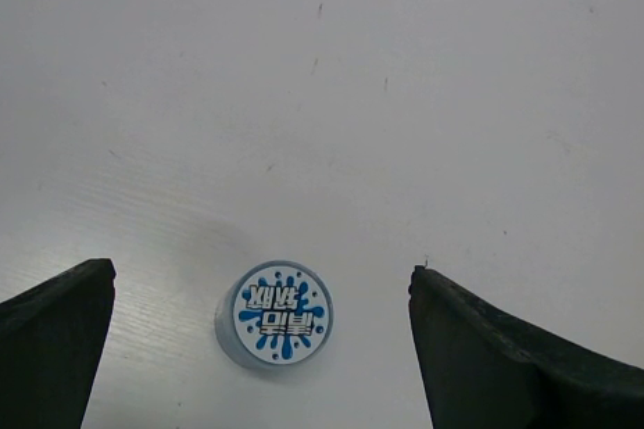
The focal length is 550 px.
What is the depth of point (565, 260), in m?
0.462
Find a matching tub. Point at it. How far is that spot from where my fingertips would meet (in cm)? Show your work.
Where the fingertips would meet: pixel (258, 275), depth ≈ 14.9 cm
Matching tub: pixel (278, 315), depth ≈ 32.3 cm
Forward = object depth − fingertip depth = 32.3 − 14.9 = 17.4 cm
Right of the fingertips ≈ 0.5 cm
Down from the fingertips ≈ 4.3 cm
Straight-line distance = √(forward² + right² + down²) = √(17.4² + 0.5² + 4.3²) = 17.9 cm
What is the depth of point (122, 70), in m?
0.417
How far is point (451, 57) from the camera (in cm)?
49.4
